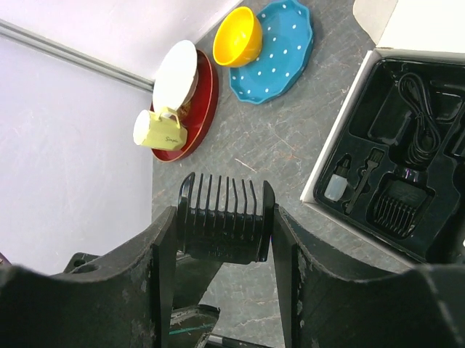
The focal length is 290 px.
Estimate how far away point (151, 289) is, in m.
0.083
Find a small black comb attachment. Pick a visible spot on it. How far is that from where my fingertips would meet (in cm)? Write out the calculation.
Where the fingertips would meet: pixel (227, 214), depth ≈ 14.9 cm
Small black comb attachment: pixel (233, 237), depth ≈ 14.3 cm
Forward = object depth − fingertip depth = 14.3 − 14.9 = -0.6 cm
Right of the fingertips ≈ 0.3 cm
Down from the fingertips ≈ 1.1 cm
Straight-line distance = √(forward² + right² + down²) = √((-0.6)² + 0.3² + 1.1²) = 1.3 cm
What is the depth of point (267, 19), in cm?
55.0
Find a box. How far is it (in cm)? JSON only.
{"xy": [410, 29], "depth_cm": 30.7}
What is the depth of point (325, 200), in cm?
35.8
